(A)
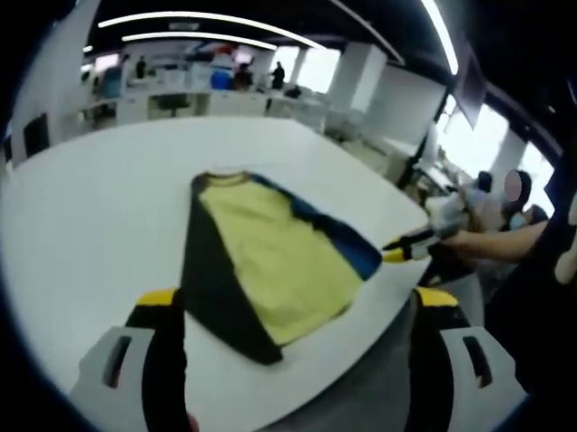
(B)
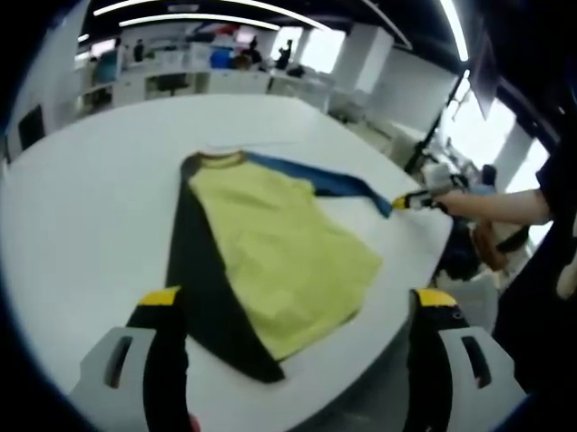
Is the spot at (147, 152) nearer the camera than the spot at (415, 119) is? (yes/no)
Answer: Yes.
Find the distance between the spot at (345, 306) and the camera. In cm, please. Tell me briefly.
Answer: Maybe 26.5cm.
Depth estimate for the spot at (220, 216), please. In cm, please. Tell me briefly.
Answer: About 31.0cm.
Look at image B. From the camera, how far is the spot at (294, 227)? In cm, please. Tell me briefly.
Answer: Around 34.7cm.
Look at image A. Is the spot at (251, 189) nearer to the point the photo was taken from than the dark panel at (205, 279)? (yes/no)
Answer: No.
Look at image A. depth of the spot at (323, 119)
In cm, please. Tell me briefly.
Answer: Around 241.4cm.
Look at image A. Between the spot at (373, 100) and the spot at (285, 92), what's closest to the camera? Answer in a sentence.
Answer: Pretty sure it's the spot at (285, 92).
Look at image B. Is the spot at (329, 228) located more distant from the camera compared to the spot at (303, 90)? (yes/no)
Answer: No.
